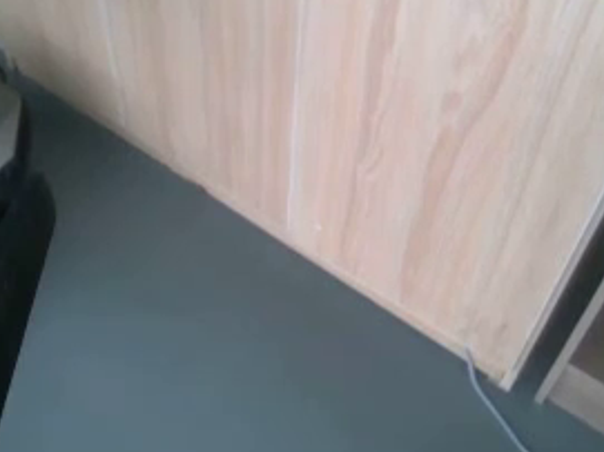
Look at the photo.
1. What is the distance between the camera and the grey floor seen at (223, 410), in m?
1.027 m
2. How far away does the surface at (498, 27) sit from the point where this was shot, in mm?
712 mm
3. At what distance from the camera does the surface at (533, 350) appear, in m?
1.046 m
